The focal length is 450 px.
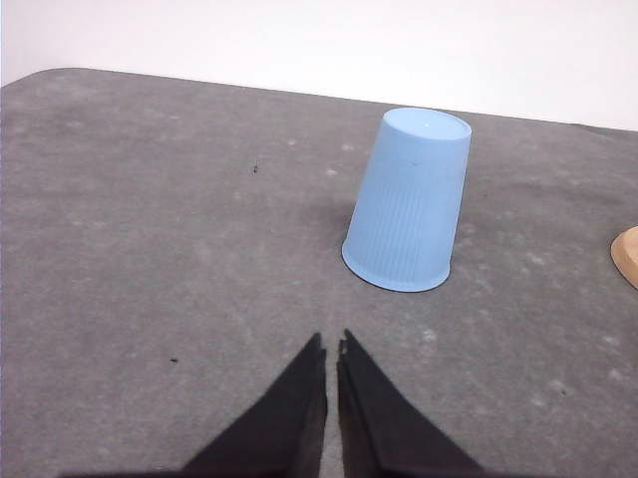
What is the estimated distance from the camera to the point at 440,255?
31.6 centimetres

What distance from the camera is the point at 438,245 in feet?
1.019

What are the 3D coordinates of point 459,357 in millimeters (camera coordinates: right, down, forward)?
(77, 72, 275)

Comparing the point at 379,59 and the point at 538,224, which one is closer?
the point at 538,224

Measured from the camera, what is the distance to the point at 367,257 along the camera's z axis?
32.1 centimetres

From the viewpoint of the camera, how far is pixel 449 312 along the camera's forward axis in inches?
12.17

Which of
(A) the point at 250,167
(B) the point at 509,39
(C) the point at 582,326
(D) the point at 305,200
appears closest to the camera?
(C) the point at 582,326

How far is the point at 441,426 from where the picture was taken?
0.233 metres

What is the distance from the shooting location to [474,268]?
35.6 centimetres

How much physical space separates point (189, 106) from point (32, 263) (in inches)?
13.50

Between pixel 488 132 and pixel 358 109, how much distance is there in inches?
7.37

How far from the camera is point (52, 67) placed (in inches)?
26.37

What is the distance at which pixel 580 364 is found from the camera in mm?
282

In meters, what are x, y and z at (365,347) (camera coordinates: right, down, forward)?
(0.020, 0.066, 0.273)

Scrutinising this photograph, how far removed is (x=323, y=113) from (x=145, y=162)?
0.894ft

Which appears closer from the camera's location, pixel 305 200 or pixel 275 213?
pixel 275 213

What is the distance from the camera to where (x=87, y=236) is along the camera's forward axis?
1.090ft

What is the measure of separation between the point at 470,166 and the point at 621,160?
23.4cm

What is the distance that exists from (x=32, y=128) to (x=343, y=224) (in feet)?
1.152

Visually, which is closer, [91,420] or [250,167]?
[91,420]

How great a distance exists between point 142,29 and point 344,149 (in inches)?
14.20

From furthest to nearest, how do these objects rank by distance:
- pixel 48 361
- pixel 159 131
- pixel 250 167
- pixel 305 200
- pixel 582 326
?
pixel 159 131 → pixel 250 167 → pixel 305 200 → pixel 582 326 → pixel 48 361

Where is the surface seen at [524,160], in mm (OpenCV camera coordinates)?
(237, -95, 559)
